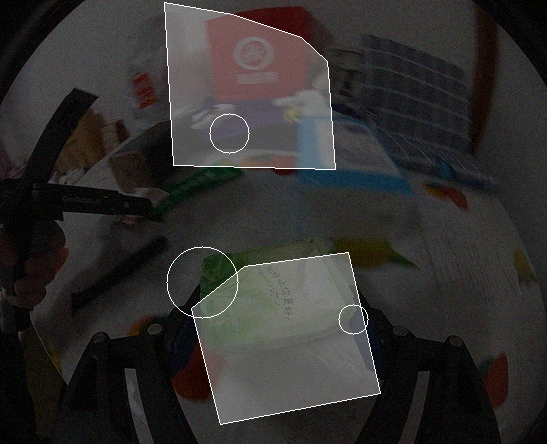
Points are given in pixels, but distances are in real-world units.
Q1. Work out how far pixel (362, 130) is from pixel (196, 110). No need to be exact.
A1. 43 centimeters

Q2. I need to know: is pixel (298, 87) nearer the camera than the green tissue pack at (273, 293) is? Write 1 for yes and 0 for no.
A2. 0

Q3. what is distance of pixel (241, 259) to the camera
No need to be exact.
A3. Maybe 11 centimeters.

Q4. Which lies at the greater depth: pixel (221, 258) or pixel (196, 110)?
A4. Pixel (196, 110) is further.

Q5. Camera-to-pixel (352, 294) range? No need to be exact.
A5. 10 centimeters, roughly.

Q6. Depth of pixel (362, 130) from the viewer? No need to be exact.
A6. Roughly 20 centimeters.

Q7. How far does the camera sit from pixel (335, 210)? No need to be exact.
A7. Close to 15 centimeters.

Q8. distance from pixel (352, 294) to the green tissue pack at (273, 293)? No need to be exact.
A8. My estimate is 4 centimeters.

